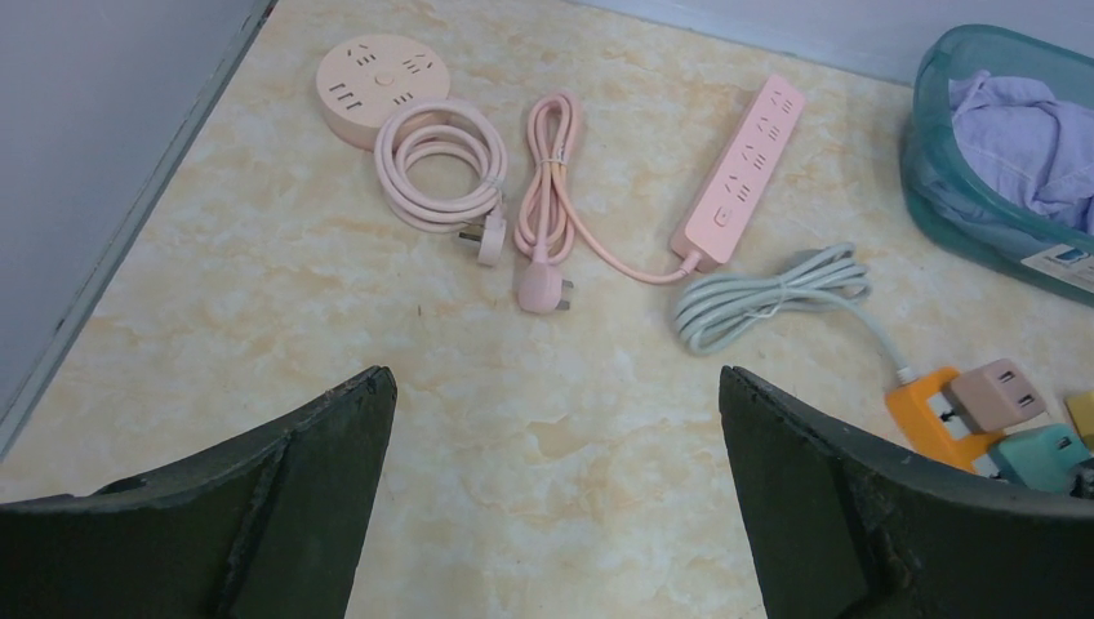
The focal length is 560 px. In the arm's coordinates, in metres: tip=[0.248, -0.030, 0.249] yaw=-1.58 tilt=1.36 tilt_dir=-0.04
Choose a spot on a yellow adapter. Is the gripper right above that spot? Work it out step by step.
Yellow adapter: pixel (935, 431)
Spot straight below the gripper: (503, 512)
Offset right in the image ~ 0.308 m
Offset up in the image ~ 0.059 m
Image right, in the arm's axes = (cos(yaw), sin(yaw)) = (cos(-1.58), sin(-1.58)) = (-0.009, -1.000)
Image up, in the arm's axes = (-sin(yaw), cos(yaw)) = (1.000, -0.009)
Move = offset right * image right + offset up * image up = 0.308 * (-0.009, -1.000) + 0.059 * (1.000, -0.009) = (0.056, -0.309) m
New position = tip + move = (0.248, -0.030) + (0.056, -0.309) = (0.304, -0.339) m
Distance to move = sqrt(0.056**2 + (-0.309)**2) = 0.314 m
Lined up (within 0.02 m)? 0.314 >= 0.02, so no
